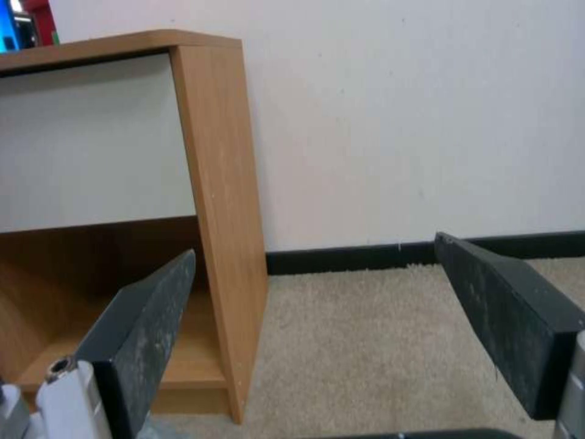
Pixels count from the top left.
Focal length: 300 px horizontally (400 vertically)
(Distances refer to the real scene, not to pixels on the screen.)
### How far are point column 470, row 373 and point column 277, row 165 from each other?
~49.0 cm

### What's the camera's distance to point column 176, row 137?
Estimated at 35.2 cm.

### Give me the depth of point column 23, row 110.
35.8 cm, roughly.

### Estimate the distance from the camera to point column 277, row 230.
Approximately 74.5 cm.

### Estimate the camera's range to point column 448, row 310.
62.0 cm, roughly.

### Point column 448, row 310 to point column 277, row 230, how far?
About 40.5 cm, straight-line.

